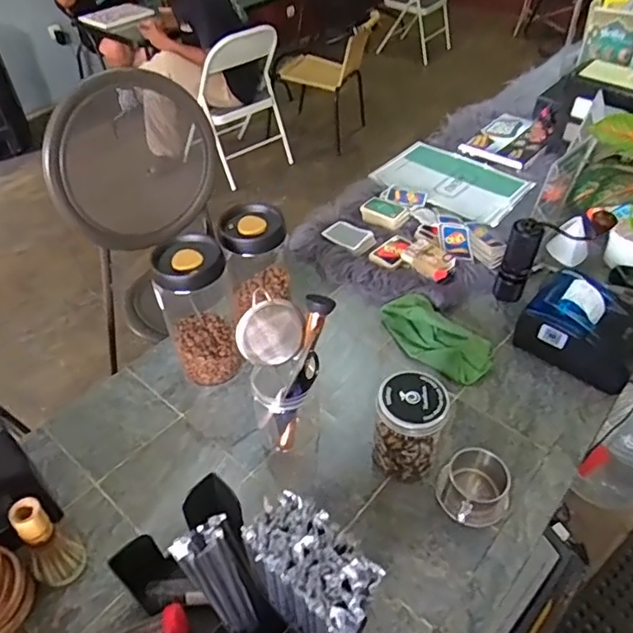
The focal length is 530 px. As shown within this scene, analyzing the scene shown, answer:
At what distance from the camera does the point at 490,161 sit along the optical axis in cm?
133.9

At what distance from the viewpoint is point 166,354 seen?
0.910 m

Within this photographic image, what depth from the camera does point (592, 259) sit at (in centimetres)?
111.7

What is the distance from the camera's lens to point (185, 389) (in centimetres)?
85.9

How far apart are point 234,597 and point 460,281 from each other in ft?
2.330

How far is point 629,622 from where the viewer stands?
1.497m

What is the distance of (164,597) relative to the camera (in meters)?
0.594

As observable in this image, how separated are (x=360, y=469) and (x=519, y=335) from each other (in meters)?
0.364

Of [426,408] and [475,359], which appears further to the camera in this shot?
[475,359]

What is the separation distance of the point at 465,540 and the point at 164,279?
0.517 m

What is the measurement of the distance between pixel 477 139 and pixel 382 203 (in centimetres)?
43.1

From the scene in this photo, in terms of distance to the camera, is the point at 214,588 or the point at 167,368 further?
the point at 167,368

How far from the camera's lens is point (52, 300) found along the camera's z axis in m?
2.618

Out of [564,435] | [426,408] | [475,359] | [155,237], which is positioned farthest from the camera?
[155,237]

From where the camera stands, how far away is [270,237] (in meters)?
0.787

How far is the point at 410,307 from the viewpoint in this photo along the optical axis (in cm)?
91.6

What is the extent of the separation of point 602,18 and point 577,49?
172mm

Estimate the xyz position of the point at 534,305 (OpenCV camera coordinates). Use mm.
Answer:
(352, -18, 863)

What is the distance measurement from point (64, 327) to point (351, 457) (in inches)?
77.01

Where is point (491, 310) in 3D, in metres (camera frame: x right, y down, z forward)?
(0.322, -0.011, 0.981)

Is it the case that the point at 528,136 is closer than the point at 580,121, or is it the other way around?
the point at 580,121

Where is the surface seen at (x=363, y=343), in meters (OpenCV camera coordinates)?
(0.083, 0.047, 0.938)

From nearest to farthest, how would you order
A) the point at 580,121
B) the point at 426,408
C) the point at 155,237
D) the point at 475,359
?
the point at 426,408
the point at 475,359
the point at 580,121
the point at 155,237
